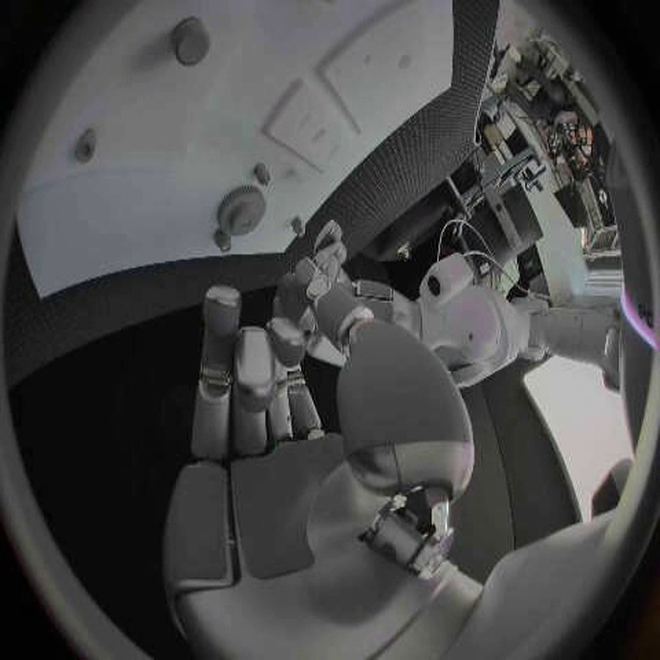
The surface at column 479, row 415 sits 1758 millimetres from the camera.
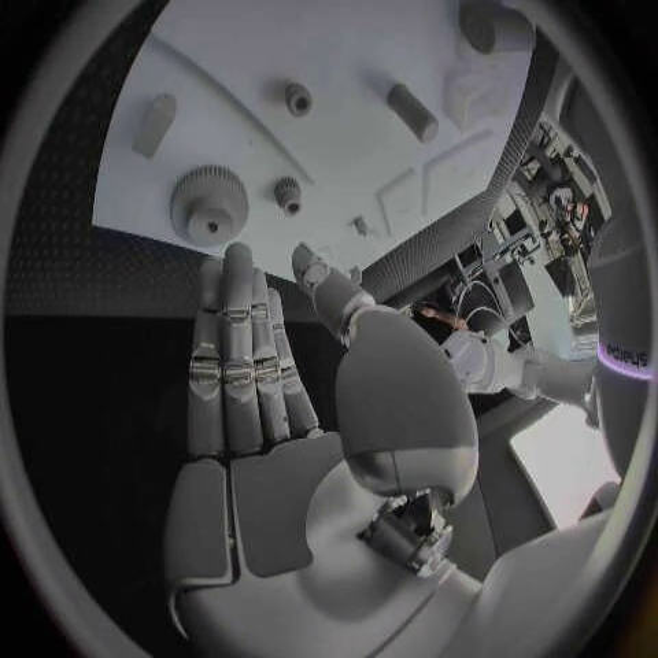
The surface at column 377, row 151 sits 126 millimetres from the camera.
